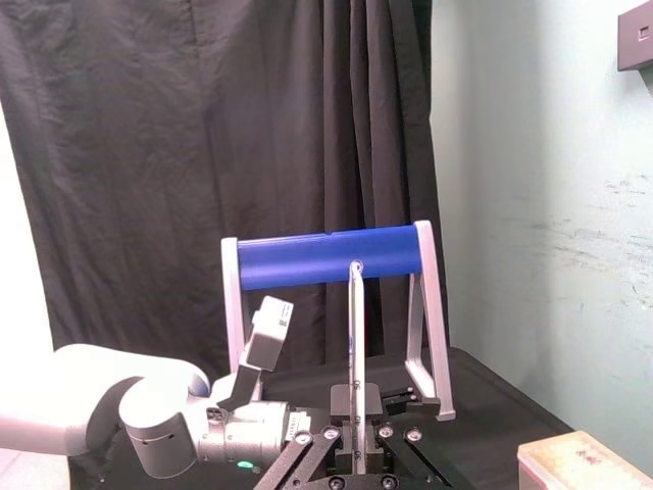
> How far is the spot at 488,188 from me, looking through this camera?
109.9 cm
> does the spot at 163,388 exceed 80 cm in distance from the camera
no
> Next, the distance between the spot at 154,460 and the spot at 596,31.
93.7 cm
